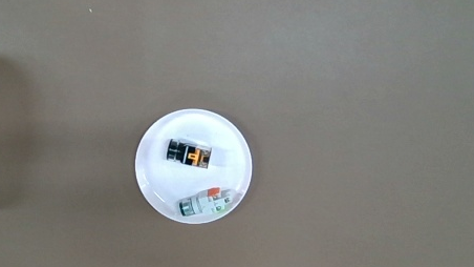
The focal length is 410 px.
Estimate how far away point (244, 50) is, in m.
0.63
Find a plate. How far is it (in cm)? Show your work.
Pixel: (167, 181)
Endpoints: (135, 166), (251, 166)
Size in the image = 251 − 135 = 116 px
Physical size ≈ 18.3 cm
Distance = focal length × physical size ÷ size in the image = 410 × 18.3 ÷ 116 = 64.7 cm
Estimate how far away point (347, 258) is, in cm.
66.9
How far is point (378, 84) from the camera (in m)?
0.62
